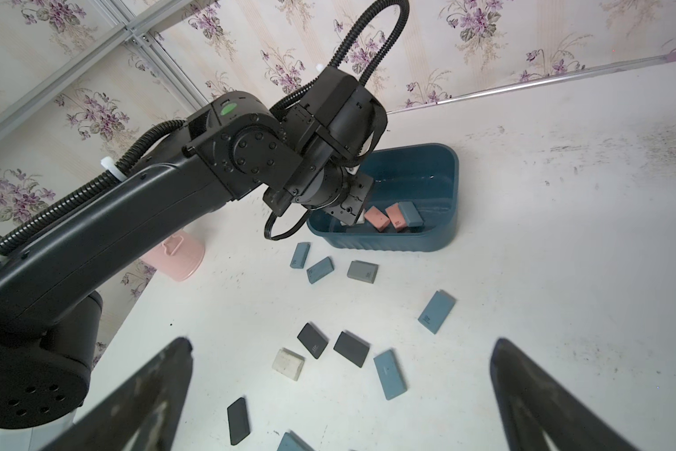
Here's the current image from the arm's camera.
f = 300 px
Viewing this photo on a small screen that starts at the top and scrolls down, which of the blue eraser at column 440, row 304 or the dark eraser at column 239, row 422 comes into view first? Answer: The blue eraser.
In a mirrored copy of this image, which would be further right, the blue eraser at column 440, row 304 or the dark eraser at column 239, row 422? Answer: The dark eraser.
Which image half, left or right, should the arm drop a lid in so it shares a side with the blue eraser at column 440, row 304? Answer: Right.
